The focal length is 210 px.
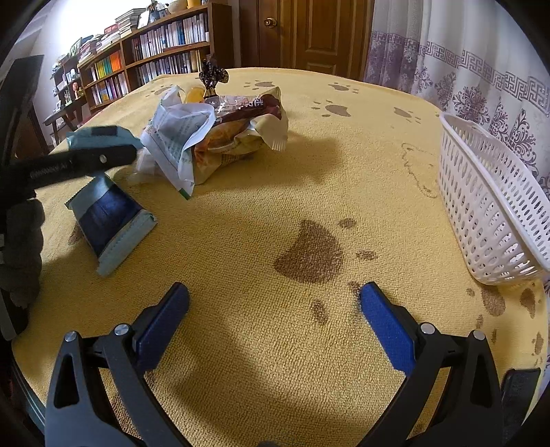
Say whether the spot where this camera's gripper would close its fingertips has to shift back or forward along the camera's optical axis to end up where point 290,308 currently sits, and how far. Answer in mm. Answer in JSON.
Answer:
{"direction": "back", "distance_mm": 22}

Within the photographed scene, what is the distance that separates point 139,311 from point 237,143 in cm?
13.7

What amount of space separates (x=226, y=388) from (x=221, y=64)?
1.39 metres

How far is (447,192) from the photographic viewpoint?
132mm

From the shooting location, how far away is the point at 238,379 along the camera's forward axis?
0.08 meters

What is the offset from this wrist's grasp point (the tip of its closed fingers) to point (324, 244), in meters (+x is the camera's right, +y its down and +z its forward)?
(0.031, -0.024, 0.001)

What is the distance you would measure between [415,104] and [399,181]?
0.33m

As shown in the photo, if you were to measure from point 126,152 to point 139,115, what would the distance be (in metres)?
0.23

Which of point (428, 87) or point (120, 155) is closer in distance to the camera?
point (120, 155)

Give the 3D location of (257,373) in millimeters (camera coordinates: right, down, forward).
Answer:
(-8, 73, 85)

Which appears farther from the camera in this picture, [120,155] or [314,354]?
[120,155]

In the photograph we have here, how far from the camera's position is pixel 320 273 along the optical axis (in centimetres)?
11.9

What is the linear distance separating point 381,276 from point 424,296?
0.04 m

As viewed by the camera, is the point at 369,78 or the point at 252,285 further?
the point at 369,78

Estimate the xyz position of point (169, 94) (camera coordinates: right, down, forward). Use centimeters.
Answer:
(-9.4, -11.8, 14.7)

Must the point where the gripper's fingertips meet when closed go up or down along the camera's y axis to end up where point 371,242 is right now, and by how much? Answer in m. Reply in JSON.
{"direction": "up", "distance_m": 0.025}

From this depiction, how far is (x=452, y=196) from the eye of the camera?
0.395ft

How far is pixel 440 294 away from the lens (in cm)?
10.3

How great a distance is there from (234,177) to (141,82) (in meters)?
1.73

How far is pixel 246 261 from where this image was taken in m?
0.12

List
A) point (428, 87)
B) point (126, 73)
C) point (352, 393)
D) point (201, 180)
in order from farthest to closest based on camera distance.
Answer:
1. point (126, 73)
2. point (428, 87)
3. point (201, 180)
4. point (352, 393)

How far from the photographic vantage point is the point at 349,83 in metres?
0.37

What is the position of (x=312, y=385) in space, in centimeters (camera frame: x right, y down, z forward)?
(1.9, 7.9, 8.1)

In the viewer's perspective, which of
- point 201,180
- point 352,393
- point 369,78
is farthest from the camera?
point 369,78

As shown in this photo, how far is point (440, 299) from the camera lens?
10.1 centimetres

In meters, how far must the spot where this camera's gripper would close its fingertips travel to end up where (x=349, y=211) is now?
0.07

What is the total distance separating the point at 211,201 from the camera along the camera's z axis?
0.15 m
